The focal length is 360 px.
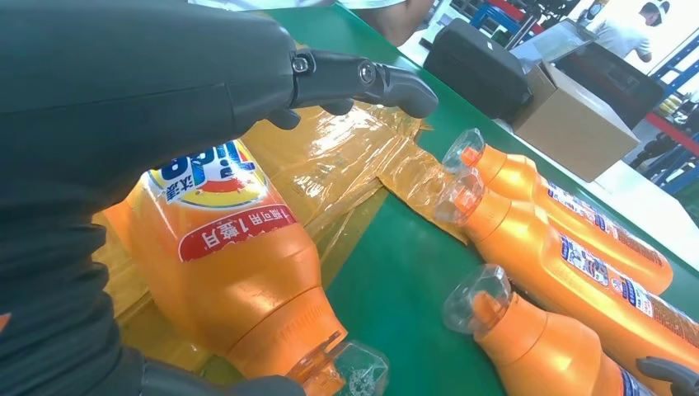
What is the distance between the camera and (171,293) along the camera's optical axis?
0.500 ft

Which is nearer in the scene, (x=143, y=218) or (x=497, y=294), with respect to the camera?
(x=143, y=218)

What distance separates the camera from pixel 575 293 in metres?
0.31

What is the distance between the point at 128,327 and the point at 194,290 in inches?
2.46

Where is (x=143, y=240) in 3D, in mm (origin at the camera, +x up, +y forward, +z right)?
(-18, 164, -97)

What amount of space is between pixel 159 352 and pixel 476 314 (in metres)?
0.21

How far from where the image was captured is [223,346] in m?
0.15

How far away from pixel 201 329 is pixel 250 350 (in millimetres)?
23

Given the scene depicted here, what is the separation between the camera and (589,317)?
0.31 m

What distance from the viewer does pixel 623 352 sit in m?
0.31

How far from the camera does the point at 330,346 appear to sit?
0.525 feet

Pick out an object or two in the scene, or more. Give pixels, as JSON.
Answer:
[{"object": "bottle", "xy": [240, 273]}]

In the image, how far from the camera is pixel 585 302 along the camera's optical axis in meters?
0.31

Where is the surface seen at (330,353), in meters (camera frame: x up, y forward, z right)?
(-0.068, 0.158, -0.009)

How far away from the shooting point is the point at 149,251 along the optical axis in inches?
6.34

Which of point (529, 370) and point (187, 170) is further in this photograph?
point (529, 370)

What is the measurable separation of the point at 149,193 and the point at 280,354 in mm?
95
